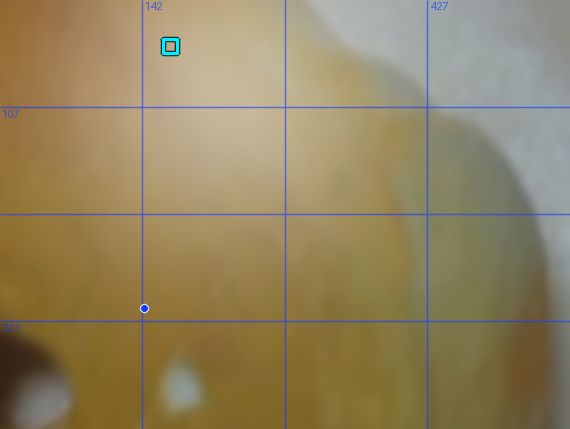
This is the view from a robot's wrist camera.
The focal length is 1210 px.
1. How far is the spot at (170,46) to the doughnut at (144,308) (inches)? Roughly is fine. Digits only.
1
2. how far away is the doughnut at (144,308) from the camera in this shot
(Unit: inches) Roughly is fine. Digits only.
5
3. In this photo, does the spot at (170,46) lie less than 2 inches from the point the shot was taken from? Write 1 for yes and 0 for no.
0
